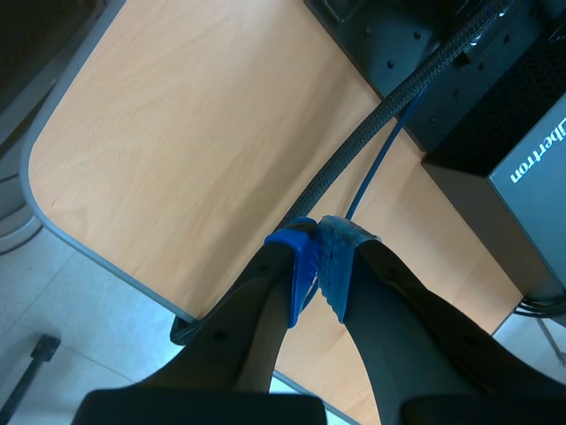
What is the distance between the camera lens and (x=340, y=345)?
0.338 meters

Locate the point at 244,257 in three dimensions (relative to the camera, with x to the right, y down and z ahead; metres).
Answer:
(-0.034, 0.031, 0.287)

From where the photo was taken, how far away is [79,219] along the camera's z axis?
9.67 inches

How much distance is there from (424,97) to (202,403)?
29.3cm

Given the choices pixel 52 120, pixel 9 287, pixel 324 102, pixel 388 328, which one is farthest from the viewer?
pixel 9 287

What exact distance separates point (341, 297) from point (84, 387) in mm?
1200

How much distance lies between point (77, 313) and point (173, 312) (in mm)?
851

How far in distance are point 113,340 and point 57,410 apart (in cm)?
28.1

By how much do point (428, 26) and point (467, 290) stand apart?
0.845 ft

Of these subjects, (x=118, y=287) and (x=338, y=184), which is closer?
(x=338, y=184)

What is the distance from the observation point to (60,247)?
0.899 metres

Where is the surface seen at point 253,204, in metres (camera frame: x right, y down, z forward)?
(-0.026, -0.012, 0.276)

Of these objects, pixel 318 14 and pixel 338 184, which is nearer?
pixel 318 14

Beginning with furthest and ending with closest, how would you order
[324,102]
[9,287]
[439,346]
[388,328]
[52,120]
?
[9,287], [324,102], [52,120], [388,328], [439,346]

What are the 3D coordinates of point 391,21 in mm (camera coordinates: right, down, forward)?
(78, -147, 257)

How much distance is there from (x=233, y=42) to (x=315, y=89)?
6.8 cm

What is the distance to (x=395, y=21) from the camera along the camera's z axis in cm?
25.7

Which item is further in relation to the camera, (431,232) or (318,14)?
(431,232)

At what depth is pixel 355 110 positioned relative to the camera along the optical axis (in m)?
0.276

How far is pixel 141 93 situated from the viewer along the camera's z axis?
0.234 m

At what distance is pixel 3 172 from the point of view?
1.524 ft

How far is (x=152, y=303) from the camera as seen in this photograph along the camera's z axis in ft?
3.305

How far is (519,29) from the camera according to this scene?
0.284m
